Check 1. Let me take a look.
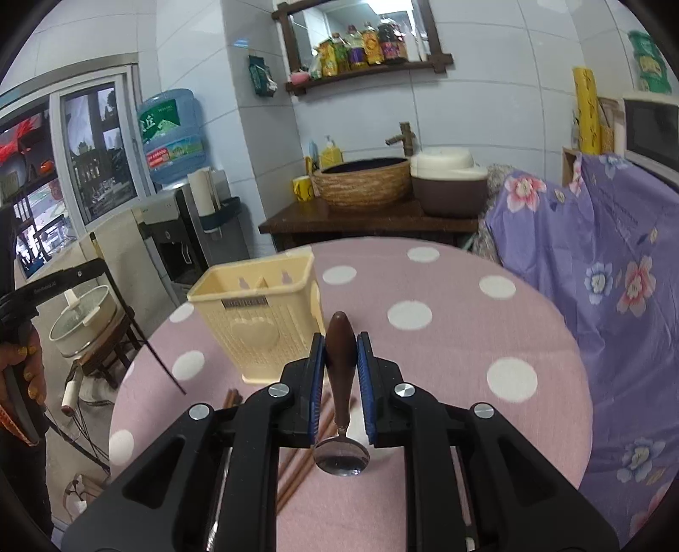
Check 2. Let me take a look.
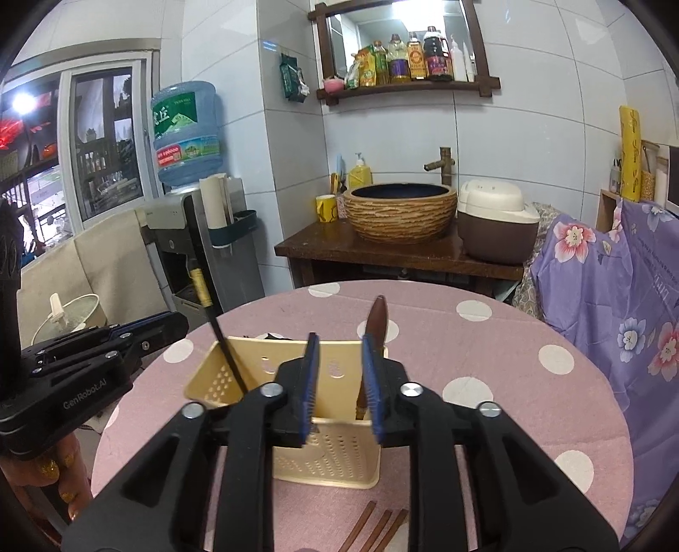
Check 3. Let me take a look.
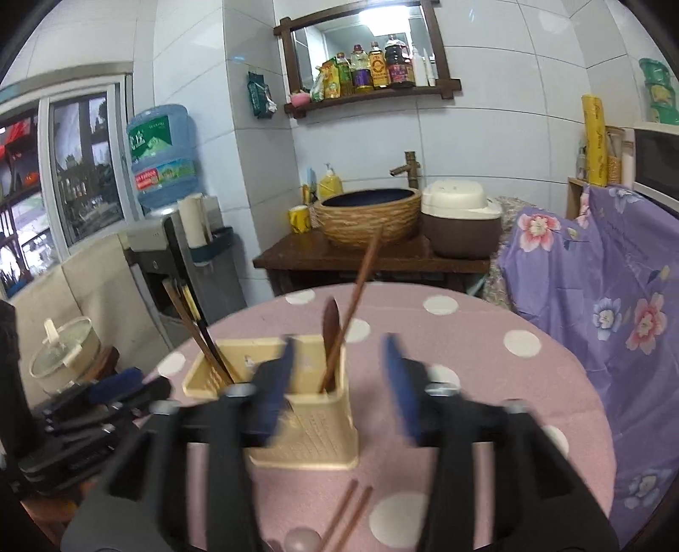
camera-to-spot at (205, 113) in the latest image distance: 764 mm.
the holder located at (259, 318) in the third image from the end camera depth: 262 mm.
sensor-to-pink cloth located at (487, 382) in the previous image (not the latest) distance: 295 mm.
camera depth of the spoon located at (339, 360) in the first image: 112 mm.
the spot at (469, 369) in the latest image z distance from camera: 340 mm.
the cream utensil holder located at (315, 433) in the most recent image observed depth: 197 mm.
